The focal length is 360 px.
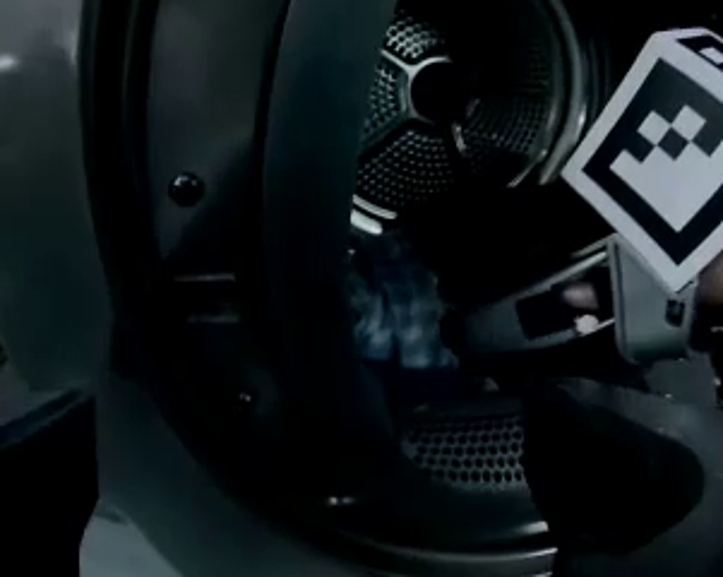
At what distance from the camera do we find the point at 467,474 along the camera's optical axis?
19.2cm

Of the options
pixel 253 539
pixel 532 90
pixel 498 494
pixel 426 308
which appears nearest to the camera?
pixel 253 539

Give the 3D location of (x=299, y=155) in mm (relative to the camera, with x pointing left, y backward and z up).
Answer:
(13, -73, 28)

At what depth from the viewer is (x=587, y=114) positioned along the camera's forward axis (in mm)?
497

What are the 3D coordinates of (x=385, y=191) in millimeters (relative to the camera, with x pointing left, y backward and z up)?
(-41, -572, 155)

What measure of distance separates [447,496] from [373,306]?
14.7 cm

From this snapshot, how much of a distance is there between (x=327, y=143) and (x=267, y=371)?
0.07m

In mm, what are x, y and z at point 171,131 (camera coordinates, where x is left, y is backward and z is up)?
(41, -66, 33)

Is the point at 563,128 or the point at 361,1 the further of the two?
the point at 563,128

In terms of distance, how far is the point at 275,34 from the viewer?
0.06 meters

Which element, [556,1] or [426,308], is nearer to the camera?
[426,308]

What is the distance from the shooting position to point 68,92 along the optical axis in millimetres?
54

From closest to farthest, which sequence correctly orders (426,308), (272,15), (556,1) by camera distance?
1. (272,15)
2. (426,308)
3. (556,1)

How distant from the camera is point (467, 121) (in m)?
0.52

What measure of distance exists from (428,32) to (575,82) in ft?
0.82

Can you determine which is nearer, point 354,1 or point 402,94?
point 354,1

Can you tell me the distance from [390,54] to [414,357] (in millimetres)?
413

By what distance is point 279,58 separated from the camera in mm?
61

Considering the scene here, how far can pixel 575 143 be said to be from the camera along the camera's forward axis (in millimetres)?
523

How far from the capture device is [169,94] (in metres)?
0.06

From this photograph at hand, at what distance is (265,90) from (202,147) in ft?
0.06

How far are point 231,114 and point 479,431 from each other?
211 mm

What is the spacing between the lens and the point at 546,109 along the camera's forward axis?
0.52m
